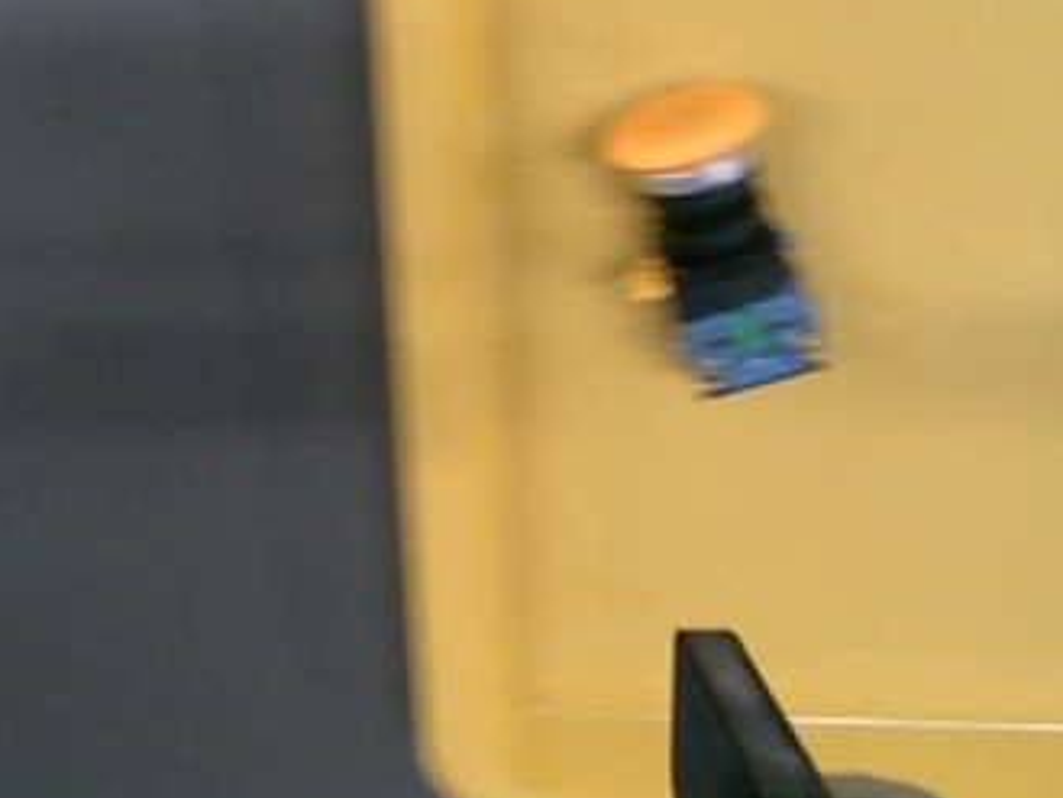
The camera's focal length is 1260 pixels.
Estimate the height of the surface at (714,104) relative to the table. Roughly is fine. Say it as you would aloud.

Two centimetres.

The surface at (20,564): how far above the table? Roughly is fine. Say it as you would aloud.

Zero centimetres.

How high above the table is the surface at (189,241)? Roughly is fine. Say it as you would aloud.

Zero centimetres.

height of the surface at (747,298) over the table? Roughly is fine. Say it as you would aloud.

Three centimetres.

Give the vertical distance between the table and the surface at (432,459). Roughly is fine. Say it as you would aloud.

Three centimetres.

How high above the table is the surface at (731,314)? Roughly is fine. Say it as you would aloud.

Three centimetres.

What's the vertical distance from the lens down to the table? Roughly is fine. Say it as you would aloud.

Thirty-three centimetres.

